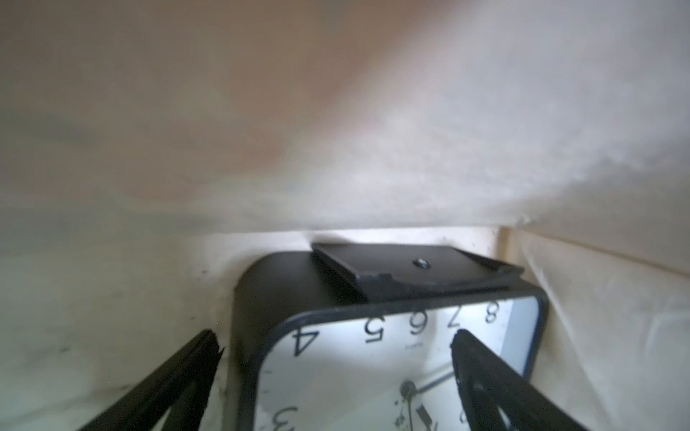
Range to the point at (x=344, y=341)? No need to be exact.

about 10 centimetres

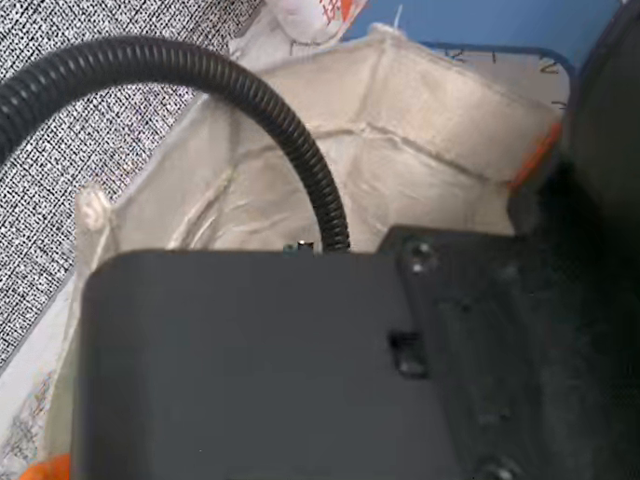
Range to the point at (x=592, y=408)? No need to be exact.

about 9 centimetres

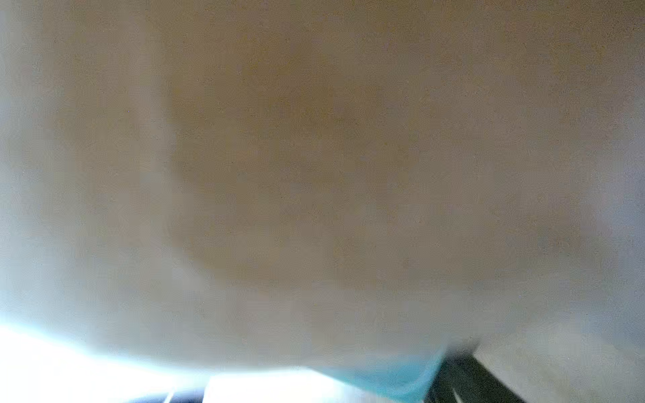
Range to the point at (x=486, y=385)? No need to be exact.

about 6 centimetres

